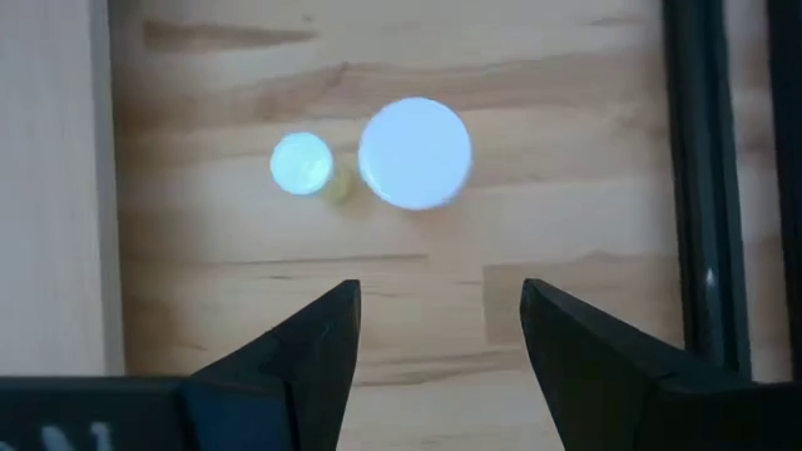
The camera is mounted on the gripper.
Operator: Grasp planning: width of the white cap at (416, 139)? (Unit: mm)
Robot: Approx. 45 mm.
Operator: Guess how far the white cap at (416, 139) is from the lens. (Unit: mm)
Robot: Approx. 161 mm.
